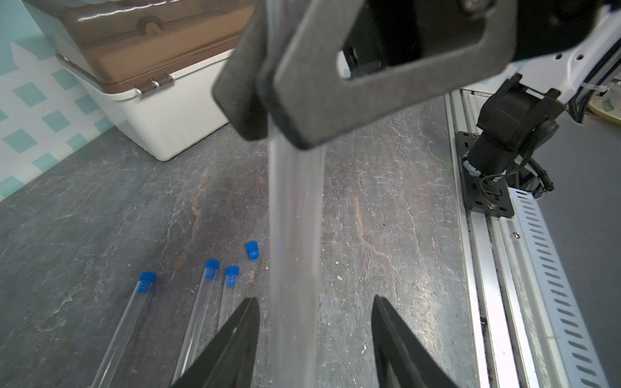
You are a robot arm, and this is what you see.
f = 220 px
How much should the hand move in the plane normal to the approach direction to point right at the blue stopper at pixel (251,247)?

8.7 cm to the left, 11.4 cm down

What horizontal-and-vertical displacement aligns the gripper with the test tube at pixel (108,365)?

21.3 cm to the left, 16.7 cm down

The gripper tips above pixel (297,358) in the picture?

yes

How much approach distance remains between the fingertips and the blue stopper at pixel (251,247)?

16.9 cm

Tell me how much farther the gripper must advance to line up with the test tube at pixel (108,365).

6.1 cm

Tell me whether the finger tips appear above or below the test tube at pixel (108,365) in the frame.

above

